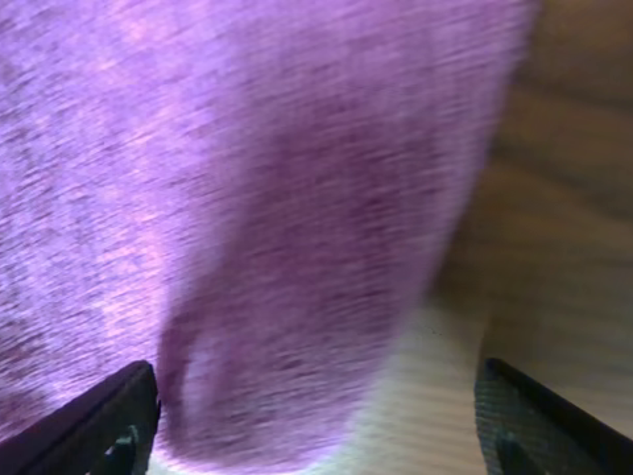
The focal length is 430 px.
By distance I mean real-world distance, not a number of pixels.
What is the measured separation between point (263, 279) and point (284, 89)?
0.04 metres

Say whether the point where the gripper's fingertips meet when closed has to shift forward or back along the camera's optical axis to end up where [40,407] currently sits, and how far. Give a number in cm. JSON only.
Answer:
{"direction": "forward", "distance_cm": 2.2}

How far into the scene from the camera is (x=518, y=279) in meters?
0.09

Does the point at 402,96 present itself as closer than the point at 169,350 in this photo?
Yes

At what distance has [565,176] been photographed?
84 mm

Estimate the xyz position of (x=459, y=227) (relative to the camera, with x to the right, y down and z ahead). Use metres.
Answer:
(0.030, -0.002, 0.090)

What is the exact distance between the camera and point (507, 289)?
9.2cm

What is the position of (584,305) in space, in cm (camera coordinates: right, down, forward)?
(5.7, 1.4, 9.0)

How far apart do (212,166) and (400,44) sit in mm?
45

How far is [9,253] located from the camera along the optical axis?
105mm

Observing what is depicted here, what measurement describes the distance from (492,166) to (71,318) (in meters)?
0.11

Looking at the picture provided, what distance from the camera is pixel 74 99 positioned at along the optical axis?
0.09m

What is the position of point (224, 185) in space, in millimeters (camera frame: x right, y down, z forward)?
(-20, -11, 93)

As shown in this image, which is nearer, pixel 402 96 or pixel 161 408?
pixel 402 96

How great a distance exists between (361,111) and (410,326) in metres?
0.05

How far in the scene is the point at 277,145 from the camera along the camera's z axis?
0.292ft

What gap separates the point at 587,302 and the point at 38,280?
0.419 ft

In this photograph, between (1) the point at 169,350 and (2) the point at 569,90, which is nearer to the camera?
(2) the point at 569,90

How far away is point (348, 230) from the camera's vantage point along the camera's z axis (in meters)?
0.09

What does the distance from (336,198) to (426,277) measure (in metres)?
0.03

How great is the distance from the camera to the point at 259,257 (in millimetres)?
97

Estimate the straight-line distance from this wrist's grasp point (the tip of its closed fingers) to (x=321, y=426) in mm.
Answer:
19

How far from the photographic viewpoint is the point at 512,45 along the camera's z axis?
0.259 feet

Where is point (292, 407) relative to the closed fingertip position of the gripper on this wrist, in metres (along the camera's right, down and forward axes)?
(-0.005, 0.008, 0.012)

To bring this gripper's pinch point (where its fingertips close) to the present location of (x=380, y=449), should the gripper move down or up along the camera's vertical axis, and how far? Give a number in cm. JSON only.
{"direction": "down", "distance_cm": 1.9}
